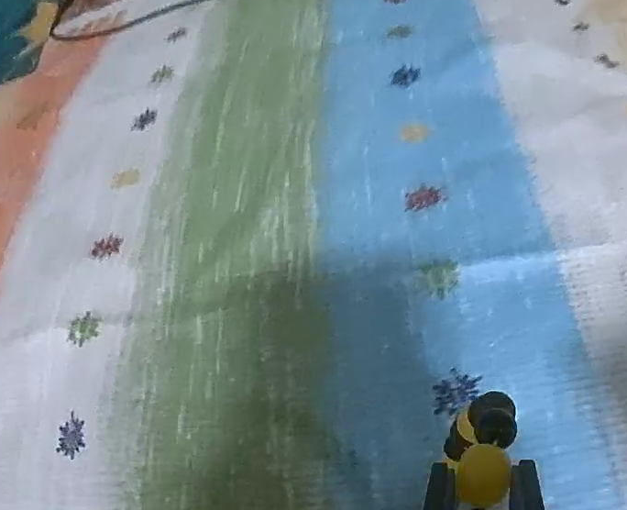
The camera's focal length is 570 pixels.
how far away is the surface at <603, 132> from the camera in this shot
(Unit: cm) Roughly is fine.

30cm

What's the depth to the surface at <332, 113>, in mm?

355mm

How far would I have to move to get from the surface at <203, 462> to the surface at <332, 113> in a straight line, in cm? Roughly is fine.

22cm

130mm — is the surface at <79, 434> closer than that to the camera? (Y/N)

N

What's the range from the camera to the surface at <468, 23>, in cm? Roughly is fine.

40cm

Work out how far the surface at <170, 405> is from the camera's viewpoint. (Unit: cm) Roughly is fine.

25cm

